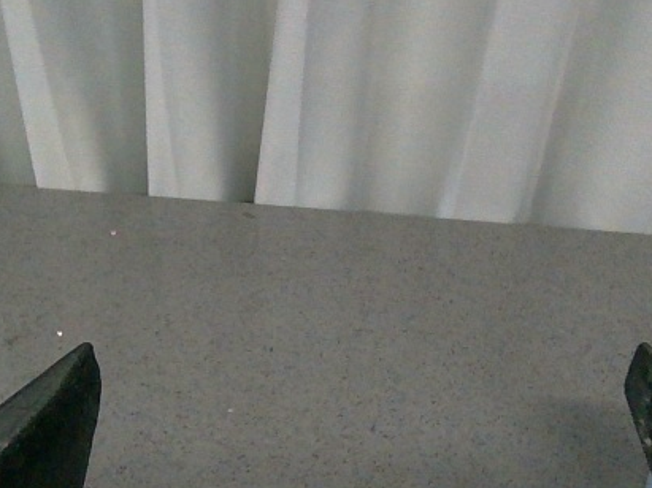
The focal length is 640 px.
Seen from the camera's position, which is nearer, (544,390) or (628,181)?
(544,390)

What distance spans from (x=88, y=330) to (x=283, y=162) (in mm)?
264

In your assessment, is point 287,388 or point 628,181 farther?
point 628,181

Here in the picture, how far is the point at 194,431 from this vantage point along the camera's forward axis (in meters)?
0.430

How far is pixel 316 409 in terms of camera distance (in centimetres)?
45.4

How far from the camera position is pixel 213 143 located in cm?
66.6

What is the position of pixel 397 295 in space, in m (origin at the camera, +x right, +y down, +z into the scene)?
(0.064, 0.046, 0.574)

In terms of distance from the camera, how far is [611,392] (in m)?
0.482

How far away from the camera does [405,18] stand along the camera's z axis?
587 mm

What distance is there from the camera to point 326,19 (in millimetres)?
579

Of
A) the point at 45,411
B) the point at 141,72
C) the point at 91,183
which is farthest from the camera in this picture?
the point at 91,183

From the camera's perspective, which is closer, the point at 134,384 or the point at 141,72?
the point at 134,384

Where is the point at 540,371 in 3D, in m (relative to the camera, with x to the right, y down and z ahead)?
(0.165, 0.098, 0.497)

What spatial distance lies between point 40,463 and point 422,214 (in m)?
0.645

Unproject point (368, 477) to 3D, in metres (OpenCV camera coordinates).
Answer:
(0.027, 0.149, 0.406)

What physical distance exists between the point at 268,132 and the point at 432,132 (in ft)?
0.548

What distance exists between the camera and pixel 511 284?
1.956 feet

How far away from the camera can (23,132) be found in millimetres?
702

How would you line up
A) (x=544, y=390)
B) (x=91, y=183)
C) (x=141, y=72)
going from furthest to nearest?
(x=91, y=183)
(x=141, y=72)
(x=544, y=390)

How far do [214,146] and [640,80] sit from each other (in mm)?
418

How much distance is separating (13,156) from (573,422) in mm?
648

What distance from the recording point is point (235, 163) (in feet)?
2.296

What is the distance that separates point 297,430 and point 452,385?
4.91 inches
